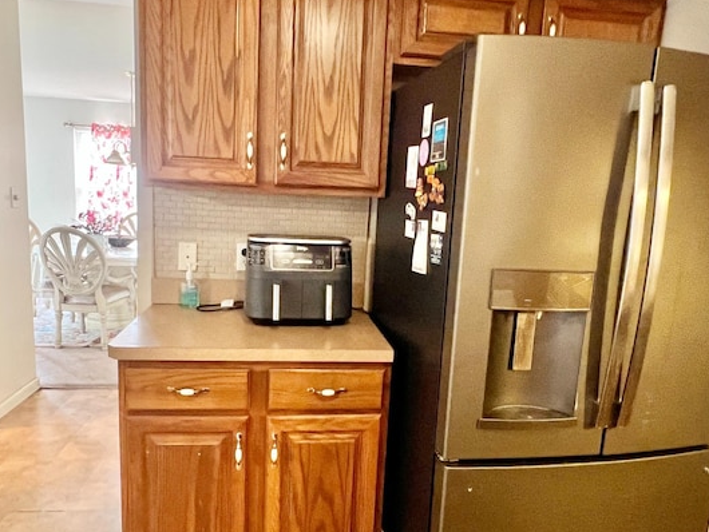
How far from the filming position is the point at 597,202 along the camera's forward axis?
125 cm

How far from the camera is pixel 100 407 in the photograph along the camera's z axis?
3167 millimetres

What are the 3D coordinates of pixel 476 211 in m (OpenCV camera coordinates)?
(0.28, -0.12, 1.24)

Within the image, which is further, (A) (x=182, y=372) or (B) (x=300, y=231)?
(B) (x=300, y=231)

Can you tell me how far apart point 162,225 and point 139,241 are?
0.11 metres

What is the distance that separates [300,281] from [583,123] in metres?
0.98

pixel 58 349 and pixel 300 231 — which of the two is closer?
pixel 300 231

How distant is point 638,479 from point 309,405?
3.02ft

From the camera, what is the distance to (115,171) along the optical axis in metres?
6.53

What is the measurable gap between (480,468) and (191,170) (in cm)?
127

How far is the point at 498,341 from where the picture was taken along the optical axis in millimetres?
1328

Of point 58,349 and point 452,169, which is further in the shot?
point 58,349

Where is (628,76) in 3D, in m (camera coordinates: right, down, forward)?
(0.62, -0.43, 1.22)

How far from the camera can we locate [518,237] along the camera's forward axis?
4.09 feet

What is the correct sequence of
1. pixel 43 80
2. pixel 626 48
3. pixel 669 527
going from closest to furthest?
pixel 626 48 < pixel 669 527 < pixel 43 80

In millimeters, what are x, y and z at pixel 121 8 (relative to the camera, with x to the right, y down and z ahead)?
(-1404, -1547, 3275)

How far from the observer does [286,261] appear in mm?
1817

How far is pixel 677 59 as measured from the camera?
123 centimetres

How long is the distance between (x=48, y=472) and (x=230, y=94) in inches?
76.4

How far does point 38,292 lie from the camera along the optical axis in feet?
15.6

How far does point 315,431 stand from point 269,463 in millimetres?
169

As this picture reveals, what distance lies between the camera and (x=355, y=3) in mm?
1770

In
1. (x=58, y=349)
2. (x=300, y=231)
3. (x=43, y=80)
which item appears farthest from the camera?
(x=43, y=80)
